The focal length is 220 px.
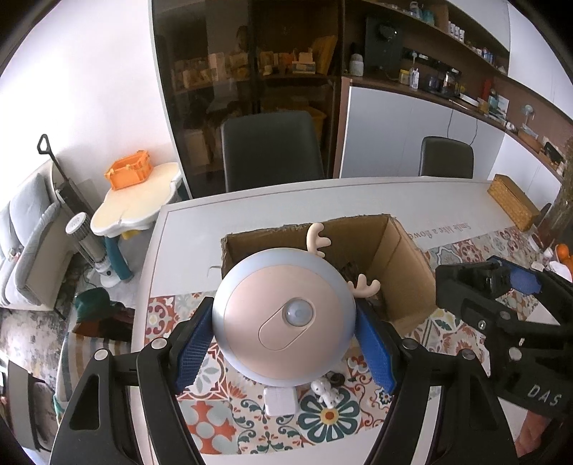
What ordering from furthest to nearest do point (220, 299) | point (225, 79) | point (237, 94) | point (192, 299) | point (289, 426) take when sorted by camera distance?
point (237, 94), point (225, 79), point (192, 299), point (289, 426), point (220, 299)

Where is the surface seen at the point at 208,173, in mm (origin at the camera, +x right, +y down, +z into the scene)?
(-429, -395, 1155)

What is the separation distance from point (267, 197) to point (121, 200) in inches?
40.99

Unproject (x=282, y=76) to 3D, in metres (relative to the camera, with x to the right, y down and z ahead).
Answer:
(-0.009, -0.768, 0.800)

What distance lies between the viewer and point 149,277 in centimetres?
40.0

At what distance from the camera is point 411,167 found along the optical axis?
3.645 feet

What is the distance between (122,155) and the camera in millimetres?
1141

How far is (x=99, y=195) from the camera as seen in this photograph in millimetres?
1284

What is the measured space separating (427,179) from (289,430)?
806 mm

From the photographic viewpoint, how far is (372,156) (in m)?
1.045

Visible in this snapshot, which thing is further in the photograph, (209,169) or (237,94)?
(209,169)

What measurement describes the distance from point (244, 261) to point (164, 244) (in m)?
0.444

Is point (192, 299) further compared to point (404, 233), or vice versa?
point (192, 299)

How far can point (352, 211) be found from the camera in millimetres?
519

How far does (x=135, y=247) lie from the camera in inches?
55.21

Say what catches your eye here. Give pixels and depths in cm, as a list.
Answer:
- cardboard box (401, 272): 27.8 cm
- antlered round lamp (283, 315): 8.7 cm

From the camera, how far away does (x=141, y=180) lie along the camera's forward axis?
1123mm

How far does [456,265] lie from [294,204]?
462 mm
